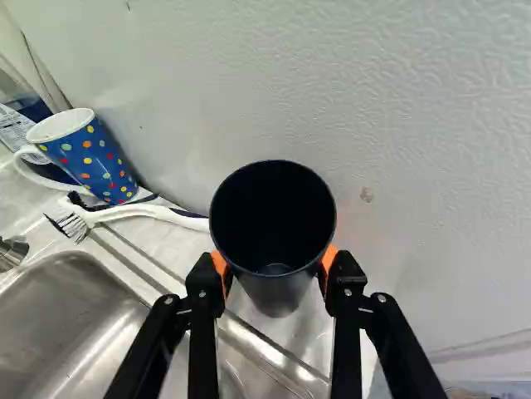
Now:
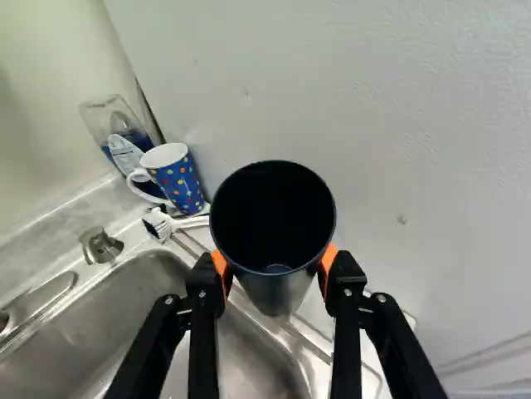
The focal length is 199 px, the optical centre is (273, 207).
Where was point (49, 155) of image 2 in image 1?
out of view
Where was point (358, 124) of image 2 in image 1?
[288, 33]
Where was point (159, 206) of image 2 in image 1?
[68, 195]
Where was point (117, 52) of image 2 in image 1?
out of view
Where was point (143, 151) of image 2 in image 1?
[35, 122]
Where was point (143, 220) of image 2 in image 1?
[45, 215]
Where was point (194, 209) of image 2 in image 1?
[120, 195]
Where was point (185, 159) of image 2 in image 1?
[89, 129]
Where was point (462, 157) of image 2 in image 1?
[463, 78]
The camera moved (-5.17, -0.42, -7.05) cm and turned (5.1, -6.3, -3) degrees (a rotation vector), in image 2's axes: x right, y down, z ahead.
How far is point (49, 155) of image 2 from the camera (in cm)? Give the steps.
Same point in image 1: out of view, so can't triangulate
Depth ~ 35.2 cm
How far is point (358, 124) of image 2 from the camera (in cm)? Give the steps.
Same point in image 1: (288, 33)
Lens distortion: small
Without the rotation = (288, 33) rotated by (-5.1, 6.3, 3) degrees = (317, 61)
Parallax in y = 61 - 124 = -63 px
Pixels from centre = 61 - 207 = -146 px
Depth = (focal length * move down - pixels from centre * move ahead) / parallax = (199 * (-0.42) - (-146) * (-7.05)) / (-63) = (-83.58 - 1029.3) / (-63) = -1112.88 / (-63) = 17.7 cm
